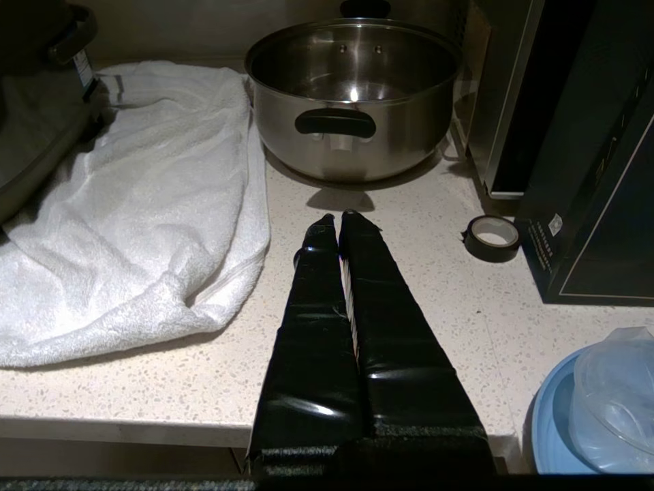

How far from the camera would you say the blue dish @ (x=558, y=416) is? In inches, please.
12.5 inches.
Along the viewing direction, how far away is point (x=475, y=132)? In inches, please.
20.4 inches.
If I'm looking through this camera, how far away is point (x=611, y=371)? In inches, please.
12.8 inches.
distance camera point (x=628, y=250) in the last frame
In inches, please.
14.3 inches.
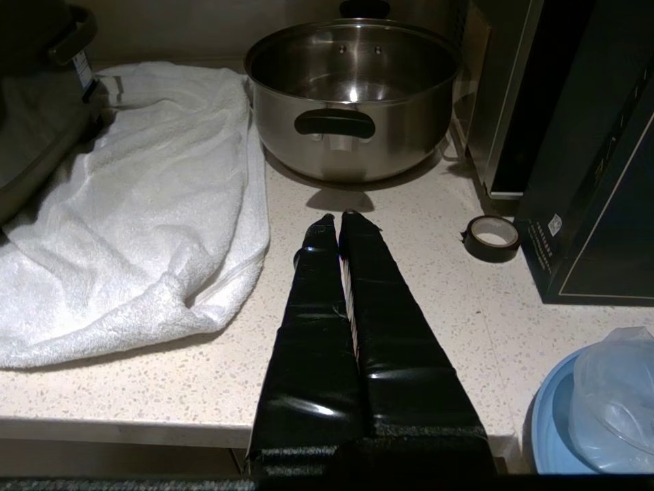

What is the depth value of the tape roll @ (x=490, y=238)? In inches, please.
18.1 inches.
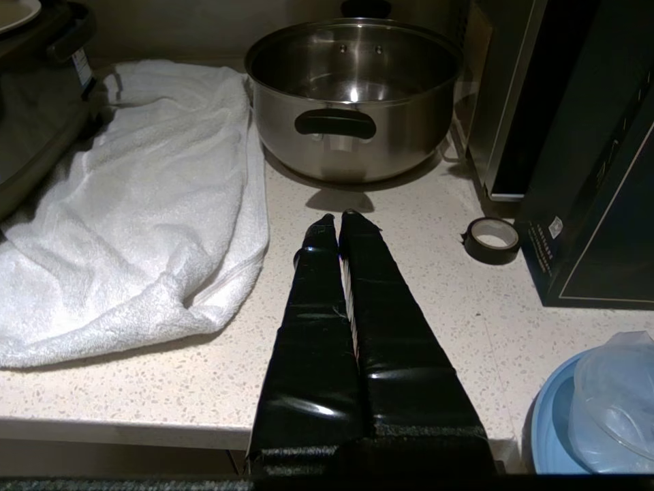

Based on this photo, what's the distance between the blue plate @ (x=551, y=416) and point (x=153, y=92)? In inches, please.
25.4 inches.
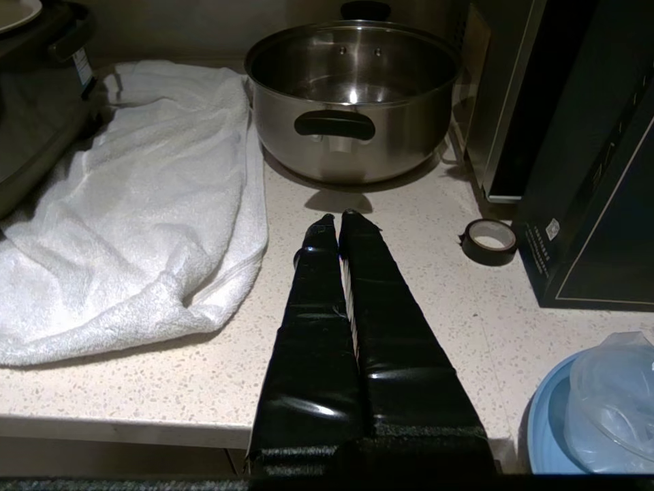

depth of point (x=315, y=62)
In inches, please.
24.2 inches.
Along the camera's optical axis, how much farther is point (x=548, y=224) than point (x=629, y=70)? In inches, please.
4.5 inches.
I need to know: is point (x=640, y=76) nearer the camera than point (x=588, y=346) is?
Yep.
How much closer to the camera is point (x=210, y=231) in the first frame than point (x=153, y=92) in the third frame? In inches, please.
7.9 inches.
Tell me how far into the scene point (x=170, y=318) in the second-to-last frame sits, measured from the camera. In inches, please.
13.6 inches.
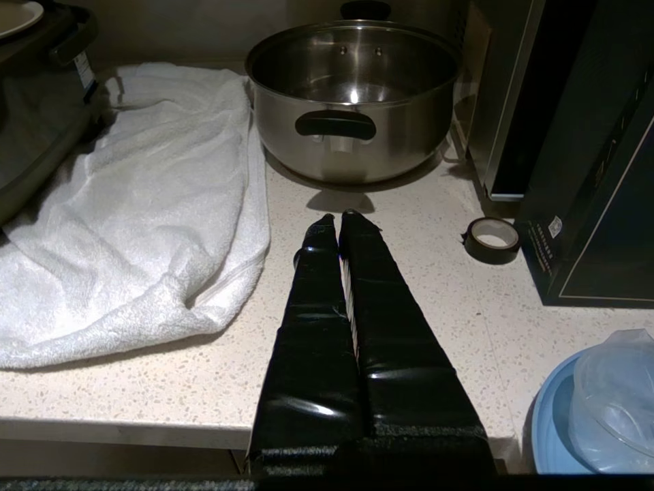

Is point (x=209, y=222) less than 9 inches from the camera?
Nope.
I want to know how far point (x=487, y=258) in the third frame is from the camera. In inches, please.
17.1 inches.
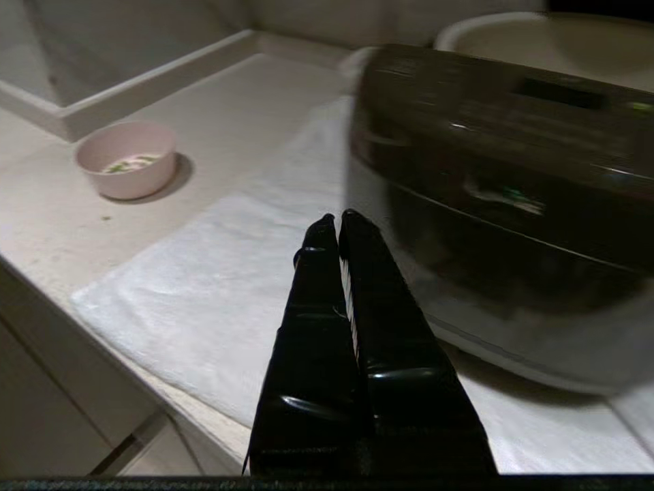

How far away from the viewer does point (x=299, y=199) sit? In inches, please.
20.0 inches.
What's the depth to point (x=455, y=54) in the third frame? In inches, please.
20.6 inches.
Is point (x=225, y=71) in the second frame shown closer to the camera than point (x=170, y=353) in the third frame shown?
Nope.
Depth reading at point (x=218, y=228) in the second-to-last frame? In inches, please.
18.0 inches.
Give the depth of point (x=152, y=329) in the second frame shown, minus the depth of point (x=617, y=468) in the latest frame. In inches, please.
2.5 inches.
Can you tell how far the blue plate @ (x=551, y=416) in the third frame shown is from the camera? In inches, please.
12.4 inches.
